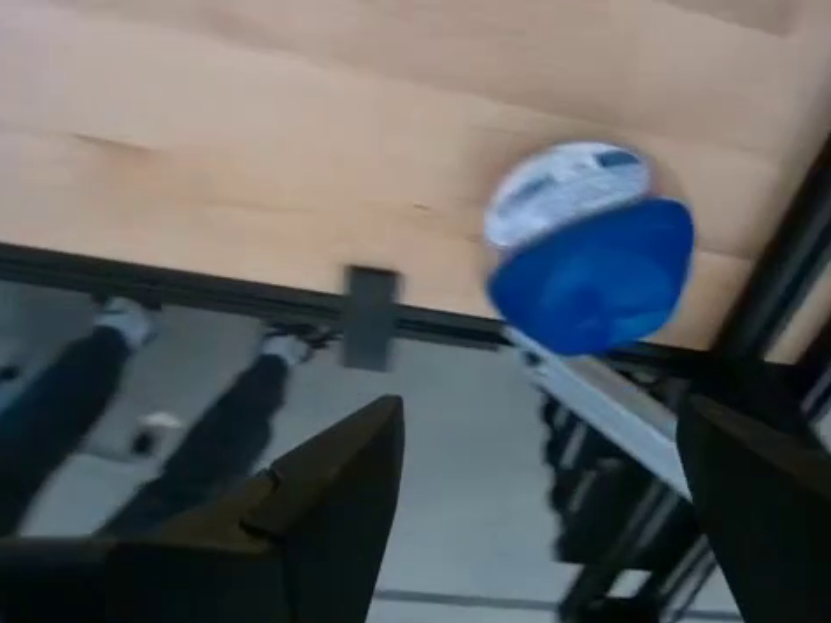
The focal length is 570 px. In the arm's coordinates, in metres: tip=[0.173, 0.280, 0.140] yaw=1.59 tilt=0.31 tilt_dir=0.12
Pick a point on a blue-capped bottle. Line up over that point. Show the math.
Blue-capped bottle: at (589, 264)
Spot straight below the gripper: (507, 133)
Offset right in the image ≈ 0.021 m
Offset up in the image ≈ -0.010 m
Image right, in the arm's axes = (cos(yaw), sin(yaw)) = (cos(1.59), sin(1.59)) = (-0.019, 1.000)
Image up, in the arm's axes = (-sin(yaw), cos(yaw)) = (-1.000, -0.019)
Move = offset right × image right + offset up × image up = 0.021 × (-0.019, 1.000) + (-0.010) × (-1.000, -0.019) = (0.010, 0.021) m
New position = tip + move = (0.173, 0.280) + (0.010, 0.021) = (0.183, 0.301) m
Length of the move = √(0.010² + 0.021²) = 0.023 m
Lined up before moving (within 0.02 m)? 0.023 ≥ 0.02, so no
